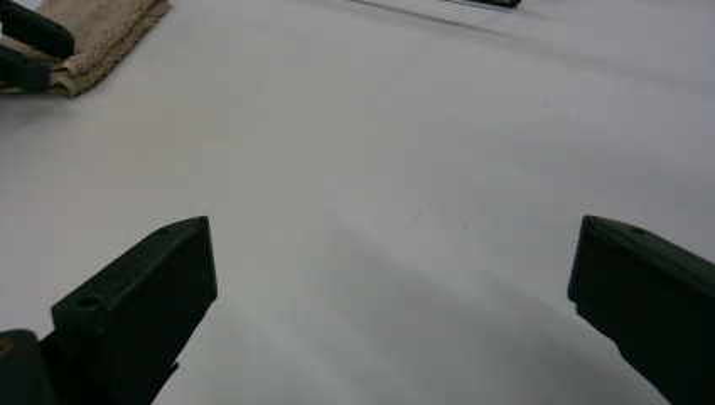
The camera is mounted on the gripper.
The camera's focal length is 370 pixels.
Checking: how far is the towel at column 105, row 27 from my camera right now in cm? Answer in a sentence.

The camera is 28.6cm from the towel at column 105, row 27.

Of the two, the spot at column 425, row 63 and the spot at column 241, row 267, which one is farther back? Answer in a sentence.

The spot at column 425, row 63 is farther.

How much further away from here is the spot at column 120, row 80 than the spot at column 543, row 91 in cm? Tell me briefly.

Approximately 9.1cm.

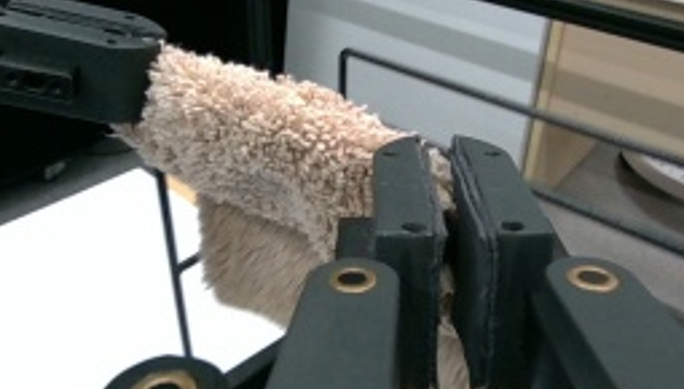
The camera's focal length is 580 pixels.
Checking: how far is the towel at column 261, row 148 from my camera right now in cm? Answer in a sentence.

The camera is 15.2cm from the towel at column 261, row 148.

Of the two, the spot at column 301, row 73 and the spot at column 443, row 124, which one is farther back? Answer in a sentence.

The spot at column 301, row 73 is farther.

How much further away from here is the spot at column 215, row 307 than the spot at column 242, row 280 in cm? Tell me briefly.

Approximately 31.9cm.

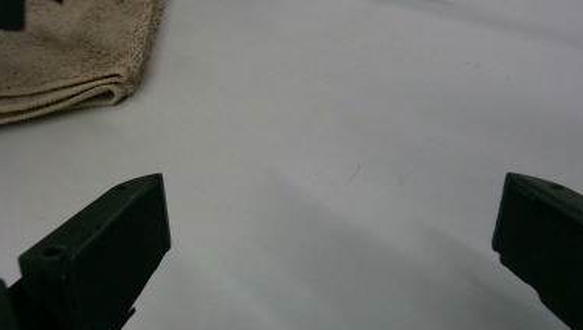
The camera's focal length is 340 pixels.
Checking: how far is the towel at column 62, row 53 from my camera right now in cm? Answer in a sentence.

The camera is 22.5cm from the towel at column 62, row 53.

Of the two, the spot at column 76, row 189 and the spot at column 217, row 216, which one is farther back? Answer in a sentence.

The spot at column 76, row 189 is farther.

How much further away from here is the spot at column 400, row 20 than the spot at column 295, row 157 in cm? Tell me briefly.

Approximately 3.7cm.

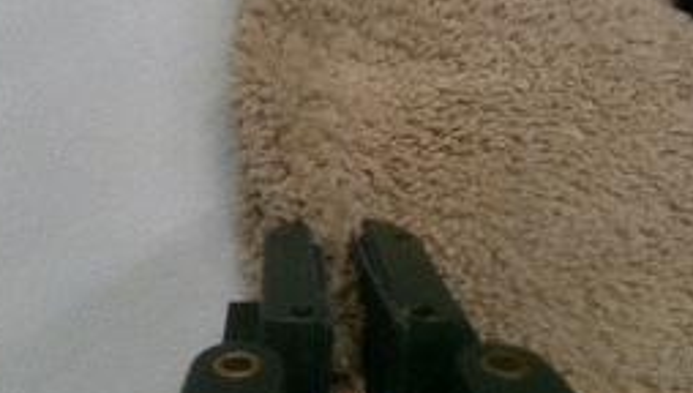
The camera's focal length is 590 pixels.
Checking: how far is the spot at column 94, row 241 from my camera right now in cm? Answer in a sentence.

The camera is 10.7cm from the spot at column 94, row 241.

